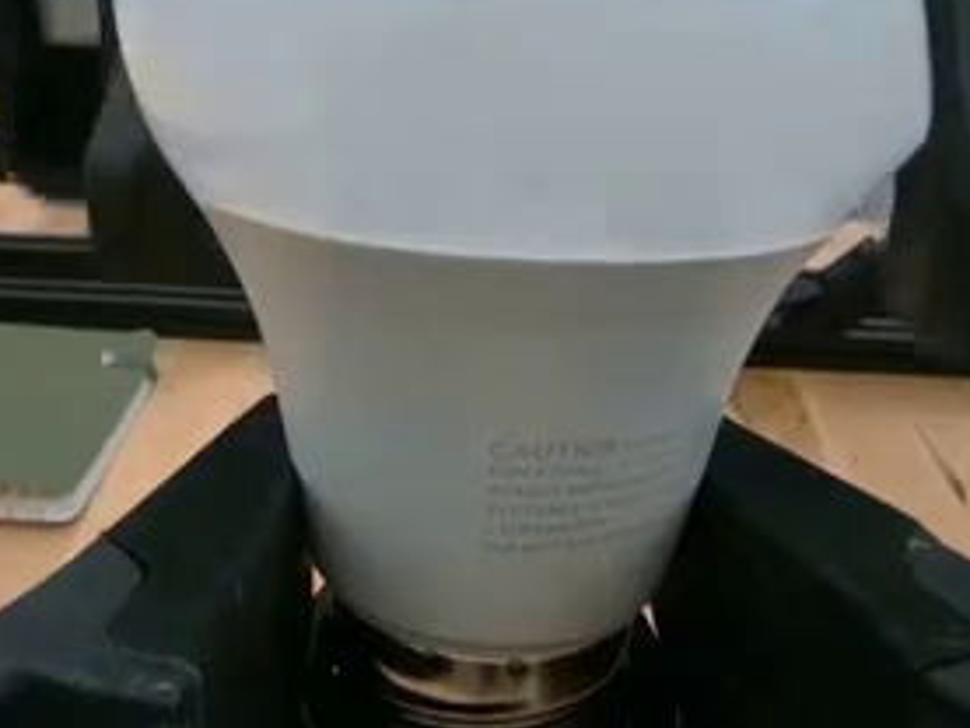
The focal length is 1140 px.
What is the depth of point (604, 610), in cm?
8.3
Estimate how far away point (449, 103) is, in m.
0.062
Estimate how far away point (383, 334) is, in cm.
6.9
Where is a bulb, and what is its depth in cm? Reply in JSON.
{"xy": [527, 33], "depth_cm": 6.0}
